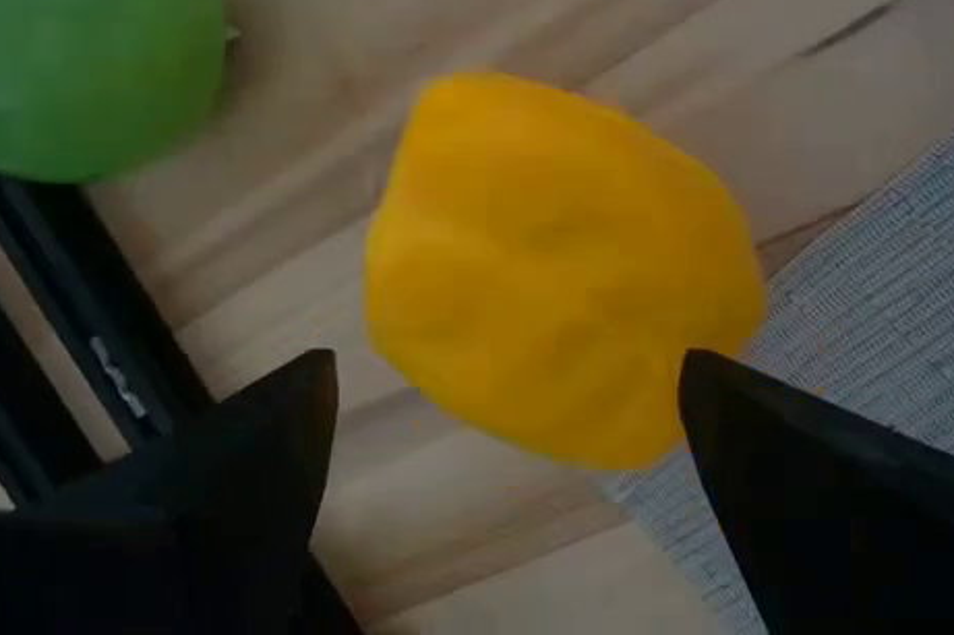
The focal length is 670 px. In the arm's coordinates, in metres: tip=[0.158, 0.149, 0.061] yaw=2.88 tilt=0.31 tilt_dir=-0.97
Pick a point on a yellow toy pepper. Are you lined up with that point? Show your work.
Yellow toy pepper: pixel (561, 261)
Spot straight below the gripper: (566, 291)
Error right in the picture ≈ 0.004 m
Error up in the picture ≈ 0.017 m
Picture right, in the arm's axes = (cos(yaw), sin(yaw)) = (cos(2.88), sin(2.88)) = (-0.966, 0.259)
Picture up, in the arm's axes = (-sin(yaw), cos(yaw)) = (-0.259, -0.966)
Move = error right × picture right + error up × picture up = 0.004 × (-0.966, 0.259) + 0.017 × (-0.259, -0.966) = (-0.008, -0.015) m
Target = tip + move = (0.158, 0.149) + (-0.008, -0.015) = (0.150, 0.134) m
Distance to move = √((-0.008)² + (-0.015)²) = 0.017 m
Lined up (within 0.02 m)? 0.017 < 0.02, so yes
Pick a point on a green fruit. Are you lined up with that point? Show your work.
Green fruit: pixel (19, 5)
Spot straight below the gripper: (566, 291)
Error right in the picture ≈ -0.111 m
Error up in the picture ≈ 0.070 m
Picture right, in the arm's axes = (cos(yaw), sin(yaw)) = (cos(2.88), sin(2.88)) = (-0.966, 0.259)
Picture up, in the arm's axes = (-sin(yaw), cos(yaw)) = (-0.259, -0.966)
Move = error right × picture right + error up × picture up = -0.111 × (-0.966, 0.259) + 0.070 × (-0.259, -0.966) = (0.089, -0.096) m
Target = tip + move = (0.158, 0.149) + (0.089, -0.096) = (0.247, 0.053) m
Distance to move = √(0.089² + (-0.096)²) = 0.131 m
Lined up (within 0.02 m)? 0.131 ≥ 0.02, so no
